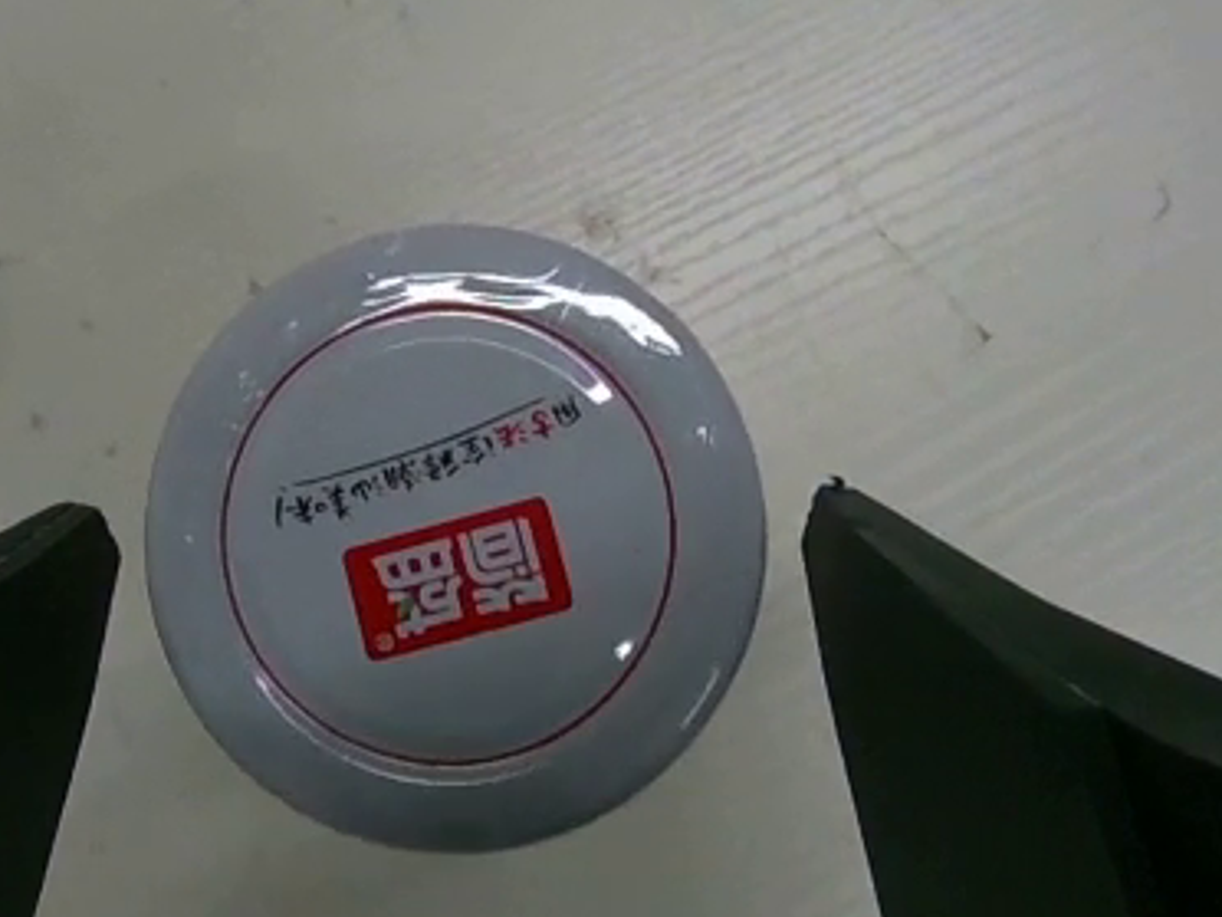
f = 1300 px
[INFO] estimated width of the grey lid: 6 cm
